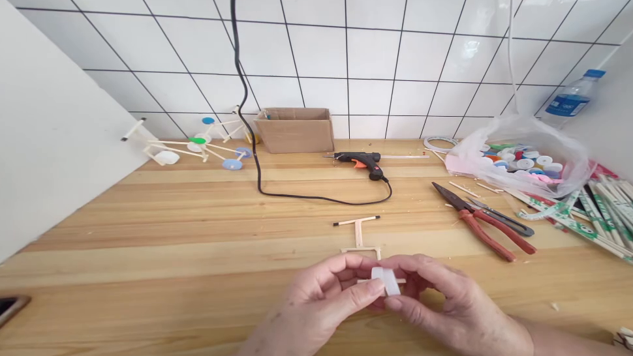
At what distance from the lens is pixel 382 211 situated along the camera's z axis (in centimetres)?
32.2

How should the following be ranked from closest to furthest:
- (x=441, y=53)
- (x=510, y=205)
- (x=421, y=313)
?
(x=421, y=313) → (x=510, y=205) → (x=441, y=53)

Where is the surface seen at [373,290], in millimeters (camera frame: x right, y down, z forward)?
(47, 126, 161)

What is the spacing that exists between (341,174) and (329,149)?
4.25 inches

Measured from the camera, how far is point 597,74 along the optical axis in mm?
284

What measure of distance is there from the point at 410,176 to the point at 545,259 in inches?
10.58

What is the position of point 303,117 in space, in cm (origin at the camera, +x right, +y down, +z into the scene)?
(-2.4, -18.4, 50.2)

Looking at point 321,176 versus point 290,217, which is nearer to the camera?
point 290,217

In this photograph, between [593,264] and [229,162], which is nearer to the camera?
[593,264]

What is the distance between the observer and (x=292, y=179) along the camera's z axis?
1.419ft

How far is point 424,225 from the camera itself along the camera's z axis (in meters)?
0.28

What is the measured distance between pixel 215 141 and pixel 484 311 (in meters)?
0.64

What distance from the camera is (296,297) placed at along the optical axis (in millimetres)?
167

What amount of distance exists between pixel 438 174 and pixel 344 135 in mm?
282

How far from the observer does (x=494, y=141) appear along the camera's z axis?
0.43 meters

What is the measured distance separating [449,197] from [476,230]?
0.277ft

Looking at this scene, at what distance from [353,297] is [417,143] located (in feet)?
1.60

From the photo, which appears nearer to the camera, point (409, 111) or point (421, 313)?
point (421, 313)

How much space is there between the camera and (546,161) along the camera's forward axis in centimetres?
33.5

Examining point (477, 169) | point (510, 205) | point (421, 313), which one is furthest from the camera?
point (477, 169)

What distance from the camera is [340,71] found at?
42.3 cm

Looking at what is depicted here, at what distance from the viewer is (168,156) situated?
0.51 m

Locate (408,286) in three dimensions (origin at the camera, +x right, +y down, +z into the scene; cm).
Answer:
(9.3, 15.0, 19.0)
